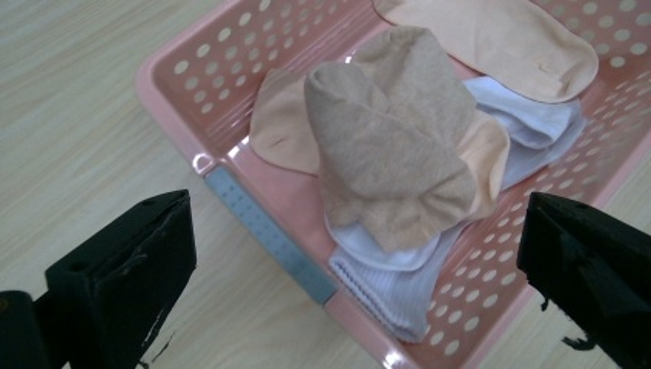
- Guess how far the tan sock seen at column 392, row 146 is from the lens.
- 19.1 centimeters
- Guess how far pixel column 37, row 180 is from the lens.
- 23.0 centimeters
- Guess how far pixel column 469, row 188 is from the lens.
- 19.7 centimeters
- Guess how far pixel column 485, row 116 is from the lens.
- 22.8 centimeters
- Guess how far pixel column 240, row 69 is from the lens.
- 22.0 centimeters
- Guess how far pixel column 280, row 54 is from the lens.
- 24.2 centimeters
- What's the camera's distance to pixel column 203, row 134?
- 23.3 centimeters
